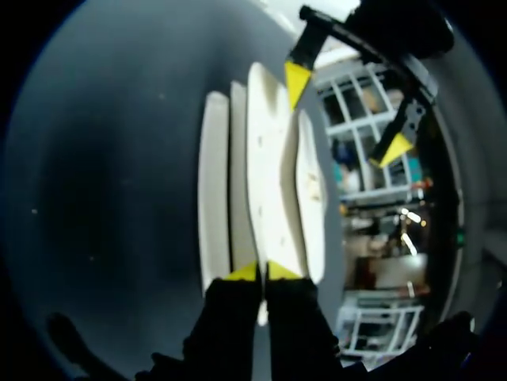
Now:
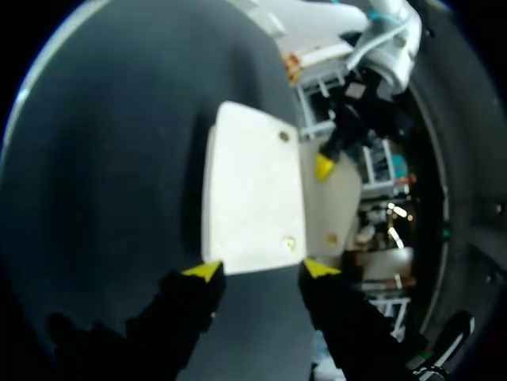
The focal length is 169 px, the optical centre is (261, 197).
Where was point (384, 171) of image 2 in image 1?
[400, 174]
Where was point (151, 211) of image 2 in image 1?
[134, 210]
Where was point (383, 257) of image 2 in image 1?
[395, 264]
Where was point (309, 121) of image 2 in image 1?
[323, 124]
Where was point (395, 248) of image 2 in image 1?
[408, 254]
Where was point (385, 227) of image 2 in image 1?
[398, 233]
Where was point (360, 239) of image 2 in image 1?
[373, 245]
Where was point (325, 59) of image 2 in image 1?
[337, 61]
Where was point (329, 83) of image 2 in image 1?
[343, 86]
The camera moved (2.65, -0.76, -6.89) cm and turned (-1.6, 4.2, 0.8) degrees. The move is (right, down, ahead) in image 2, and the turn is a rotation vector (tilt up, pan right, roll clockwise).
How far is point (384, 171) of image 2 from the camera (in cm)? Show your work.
Match in image 1: (400, 174)
Lens distortion: too large to triangulate
Depth ≈ 209.0 cm
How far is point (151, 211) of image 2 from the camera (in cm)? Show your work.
Match in image 1: (134, 210)
Lens distortion: too large to triangulate
Depth ≈ 14.9 cm
